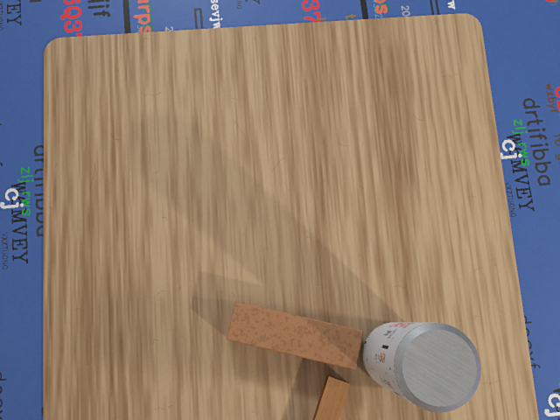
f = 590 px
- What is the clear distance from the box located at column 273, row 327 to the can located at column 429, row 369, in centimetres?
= 0.5
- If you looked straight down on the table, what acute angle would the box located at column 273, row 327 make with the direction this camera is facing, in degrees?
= 81
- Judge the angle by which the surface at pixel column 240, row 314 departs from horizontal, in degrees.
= 0
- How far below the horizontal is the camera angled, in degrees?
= 79
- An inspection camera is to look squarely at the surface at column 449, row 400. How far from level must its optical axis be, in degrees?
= 88
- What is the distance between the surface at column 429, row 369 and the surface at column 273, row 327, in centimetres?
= 14.7
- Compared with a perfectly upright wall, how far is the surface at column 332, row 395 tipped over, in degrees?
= 90
